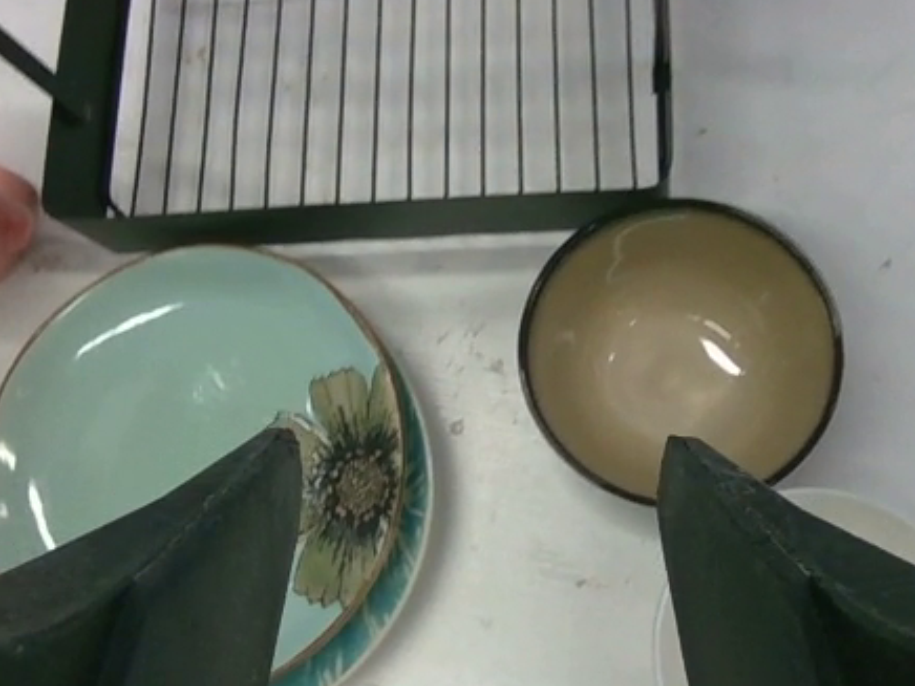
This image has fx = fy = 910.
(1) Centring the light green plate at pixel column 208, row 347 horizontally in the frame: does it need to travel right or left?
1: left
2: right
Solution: 2
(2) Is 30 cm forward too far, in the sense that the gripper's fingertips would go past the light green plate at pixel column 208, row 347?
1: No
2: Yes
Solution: 2
